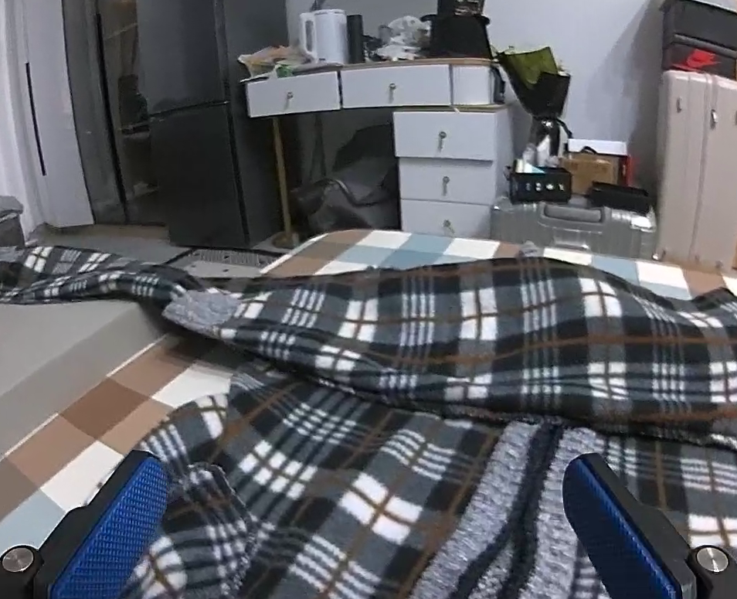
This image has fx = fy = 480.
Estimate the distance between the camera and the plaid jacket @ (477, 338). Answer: 1.1 feet
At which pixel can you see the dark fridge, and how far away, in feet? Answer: (198, 90), 5.5 feet
